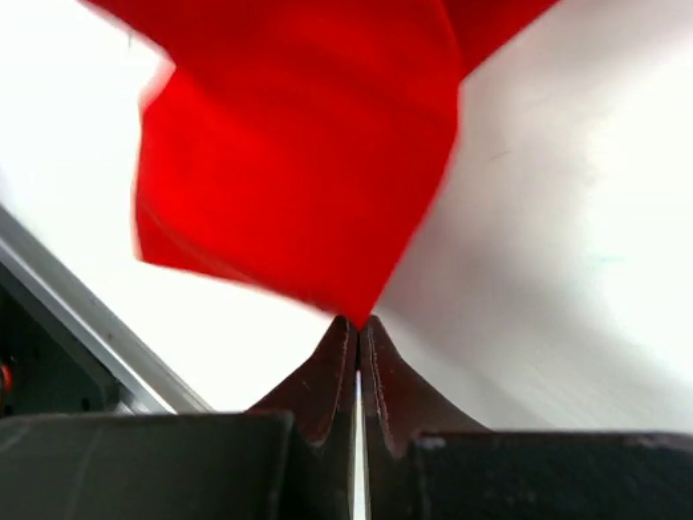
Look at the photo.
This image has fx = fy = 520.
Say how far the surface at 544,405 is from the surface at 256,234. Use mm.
The distance is about 128 mm.
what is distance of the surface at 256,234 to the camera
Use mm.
Around 214 mm.
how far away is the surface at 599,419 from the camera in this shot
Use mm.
The depth is 178 mm.
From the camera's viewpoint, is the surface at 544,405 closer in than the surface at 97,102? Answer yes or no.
Yes.
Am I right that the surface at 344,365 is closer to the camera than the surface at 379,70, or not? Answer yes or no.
Yes.
